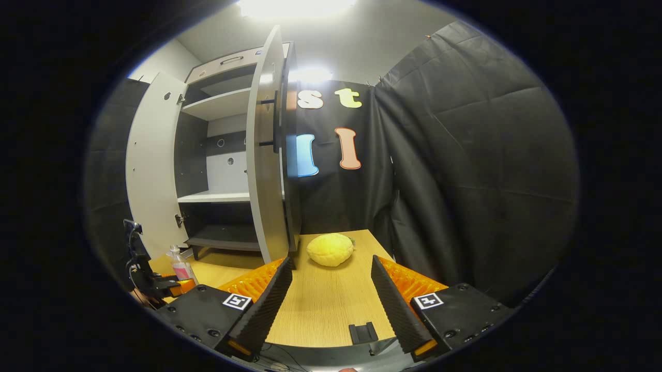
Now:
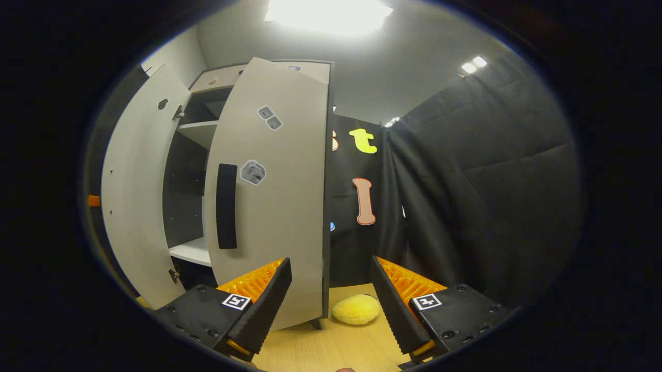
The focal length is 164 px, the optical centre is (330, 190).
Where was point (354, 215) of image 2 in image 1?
[337, 160]
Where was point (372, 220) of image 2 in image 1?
[357, 165]
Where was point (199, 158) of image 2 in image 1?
[201, 128]
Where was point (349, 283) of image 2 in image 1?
[339, 228]
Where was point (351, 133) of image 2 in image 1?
[337, 92]
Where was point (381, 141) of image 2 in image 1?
[369, 97]
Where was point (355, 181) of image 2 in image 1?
[337, 130]
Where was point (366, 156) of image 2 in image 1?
[351, 110]
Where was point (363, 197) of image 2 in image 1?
[346, 144]
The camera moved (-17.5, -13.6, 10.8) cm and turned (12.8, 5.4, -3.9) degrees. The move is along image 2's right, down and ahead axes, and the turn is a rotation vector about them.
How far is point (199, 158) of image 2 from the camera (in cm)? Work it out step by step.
In image 1: (201, 128)
Lens distortion: too large to triangulate
Depth by eye ≈ 57.4 cm
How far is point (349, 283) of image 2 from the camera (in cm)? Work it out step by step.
In image 1: (339, 228)
Lens distortion: too large to triangulate
Depth by eye ≈ 84.9 cm
